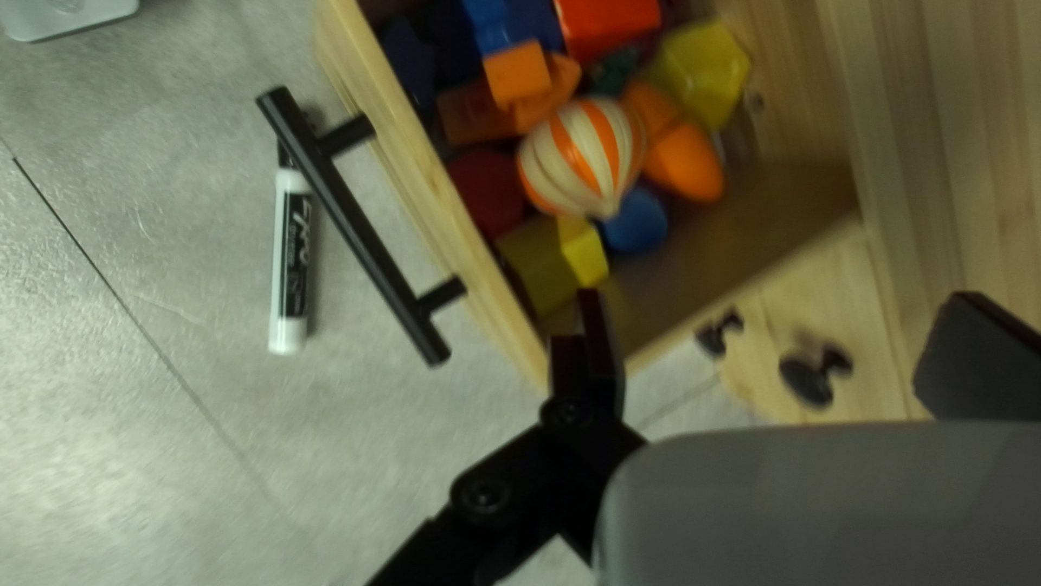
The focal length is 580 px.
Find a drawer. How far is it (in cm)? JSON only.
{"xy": [789, 198], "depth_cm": 26.4}
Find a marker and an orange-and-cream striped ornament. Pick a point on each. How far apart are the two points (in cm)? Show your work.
Marker: pixel (290, 259), depth ≈ 28.7 cm
Orange-and-cream striped ornament: pixel (583, 149), depth ≈ 22.7 cm
Gap in the image plane ≈ 14.4 cm
Depth gap = 28.7 − 22.7 = 6.0 cm
Total distance = √(gap in the image plane² + depth gap²) = √(14.4² + 6.0²) = 15.6 cm
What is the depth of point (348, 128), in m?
0.22
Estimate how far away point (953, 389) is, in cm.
13.9
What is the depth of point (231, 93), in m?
0.27
